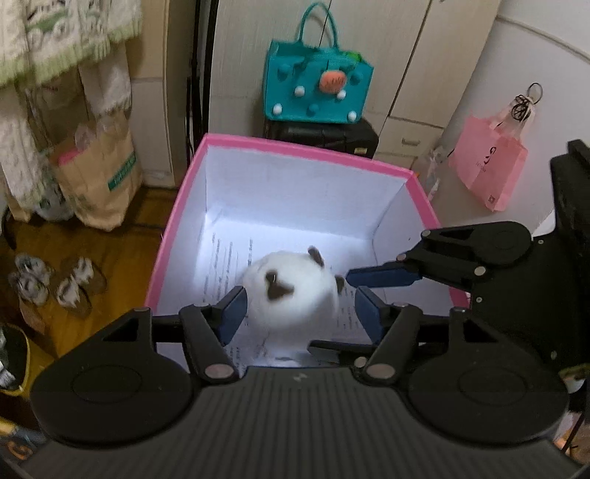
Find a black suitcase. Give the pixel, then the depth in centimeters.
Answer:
(320,136), 76.9 centimeters

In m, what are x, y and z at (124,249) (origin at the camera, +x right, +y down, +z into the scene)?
(-0.693, 0.086, 0.939)

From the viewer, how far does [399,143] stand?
113.4 cm

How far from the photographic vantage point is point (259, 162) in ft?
0.803

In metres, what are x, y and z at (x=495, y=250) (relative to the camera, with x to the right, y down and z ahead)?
(0.117, 0.013, 0.132)

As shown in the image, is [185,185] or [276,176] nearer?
[185,185]

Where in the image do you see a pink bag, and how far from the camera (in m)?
(486, 165), 0.816 m

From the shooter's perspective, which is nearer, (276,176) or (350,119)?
(276,176)

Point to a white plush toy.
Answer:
(291,294)

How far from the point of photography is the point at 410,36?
2.438 feet

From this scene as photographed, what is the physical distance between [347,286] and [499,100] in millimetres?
1066

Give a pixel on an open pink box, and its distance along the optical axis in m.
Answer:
[294,149], 0.237 m

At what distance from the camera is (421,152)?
119.6cm

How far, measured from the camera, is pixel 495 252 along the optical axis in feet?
0.431

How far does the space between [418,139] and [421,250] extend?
45.12 inches

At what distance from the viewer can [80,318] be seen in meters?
0.719

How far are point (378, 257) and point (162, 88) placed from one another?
0.964m

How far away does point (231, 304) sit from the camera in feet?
0.395

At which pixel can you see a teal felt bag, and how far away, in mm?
[316,84], 673 mm

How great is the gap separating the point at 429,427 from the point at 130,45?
110.0 cm

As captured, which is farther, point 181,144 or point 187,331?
point 181,144

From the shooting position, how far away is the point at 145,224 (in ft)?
3.102
